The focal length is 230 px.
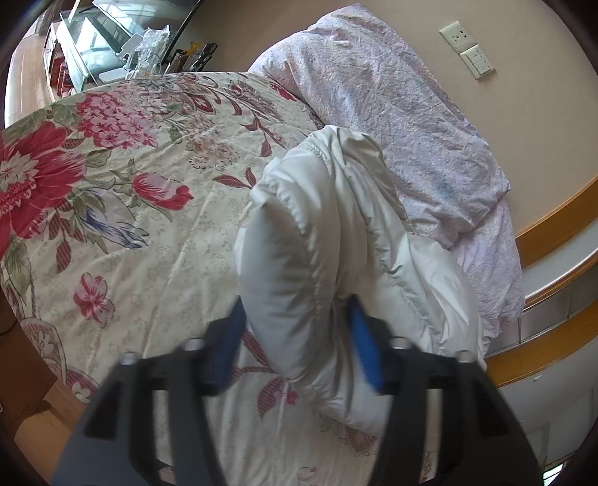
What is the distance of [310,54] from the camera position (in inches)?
14.07

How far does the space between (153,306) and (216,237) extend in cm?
6.9

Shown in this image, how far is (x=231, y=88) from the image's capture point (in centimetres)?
26.9

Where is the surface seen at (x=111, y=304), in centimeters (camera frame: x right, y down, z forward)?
(-10.2, 3.3, 9.2)

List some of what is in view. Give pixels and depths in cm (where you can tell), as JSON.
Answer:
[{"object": "flowered bedspread", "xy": [131, 194], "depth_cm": 12.3}, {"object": "white padded jacket", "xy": [318, 243]}, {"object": "pale lilac pillow", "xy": [392, 112], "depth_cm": 41.1}, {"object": "glass case", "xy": [93, 41]}]

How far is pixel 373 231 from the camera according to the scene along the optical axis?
144 millimetres

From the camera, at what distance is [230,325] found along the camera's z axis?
3.47 inches

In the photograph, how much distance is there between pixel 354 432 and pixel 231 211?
0.23 meters

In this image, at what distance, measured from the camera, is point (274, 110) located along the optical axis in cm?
32.2

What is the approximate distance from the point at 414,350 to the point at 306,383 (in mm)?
67

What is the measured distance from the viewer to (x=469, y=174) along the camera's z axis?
417 mm

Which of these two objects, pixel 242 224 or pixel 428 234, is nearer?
pixel 242 224

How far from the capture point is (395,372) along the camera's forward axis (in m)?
0.07

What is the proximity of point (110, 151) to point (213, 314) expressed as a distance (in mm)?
145

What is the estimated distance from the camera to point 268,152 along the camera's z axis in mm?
254

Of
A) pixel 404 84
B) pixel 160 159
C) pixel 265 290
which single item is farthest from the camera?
pixel 404 84

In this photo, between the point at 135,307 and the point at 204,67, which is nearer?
the point at 135,307

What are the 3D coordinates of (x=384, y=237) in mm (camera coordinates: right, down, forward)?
(57, -4, 145)
